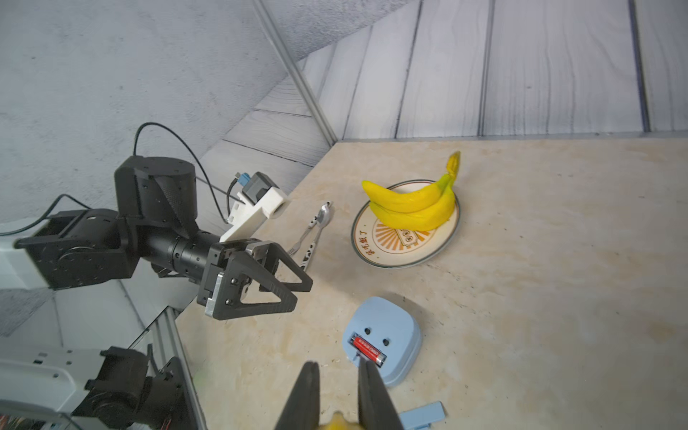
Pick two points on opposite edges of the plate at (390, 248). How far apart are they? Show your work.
Physical span ≈ 18.6 cm
Edge pixels: (350, 236), (457, 230)
Span in the image = √((457 − 350)² + (236 − 230)²) = 107 px
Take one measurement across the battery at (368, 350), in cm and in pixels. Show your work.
Physical span ≈ 5.2 cm
Edge pixels: (351, 336), (383, 362)
Span in the image = √((383 − 351)² + (362 − 336)²) = 41 px
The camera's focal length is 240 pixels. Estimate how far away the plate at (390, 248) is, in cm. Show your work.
Distance from the camera = focal length × physical span ÷ span in the image = 240 × 18.6 ÷ 107 = 41.7 cm
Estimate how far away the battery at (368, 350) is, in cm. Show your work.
Distance from the camera = focal length × physical span ÷ span in the image = 240 × 5.2 ÷ 41 = 30.4 cm
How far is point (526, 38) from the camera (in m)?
0.387
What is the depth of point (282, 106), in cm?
74.4
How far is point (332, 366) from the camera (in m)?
0.353
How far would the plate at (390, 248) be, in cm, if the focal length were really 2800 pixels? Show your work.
Distance from the camera = focal length × physical span ÷ span in the image = 2800 × 18.6 ÷ 107 = 486.7 cm
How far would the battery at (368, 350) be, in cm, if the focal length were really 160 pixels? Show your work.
Distance from the camera = focal length × physical span ÷ span in the image = 160 × 5.2 ÷ 41 = 20.3 cm
